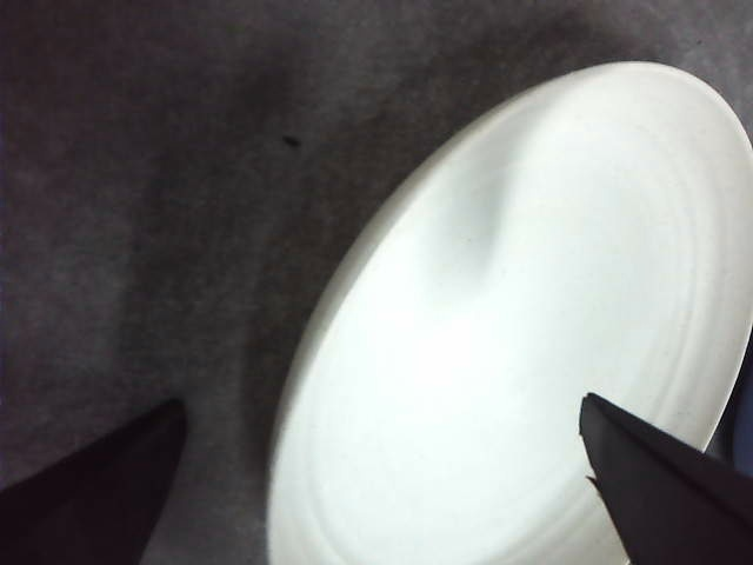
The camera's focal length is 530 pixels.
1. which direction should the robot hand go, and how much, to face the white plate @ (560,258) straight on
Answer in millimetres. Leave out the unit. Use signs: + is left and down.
-56, -17
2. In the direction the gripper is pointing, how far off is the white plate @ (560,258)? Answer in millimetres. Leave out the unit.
62
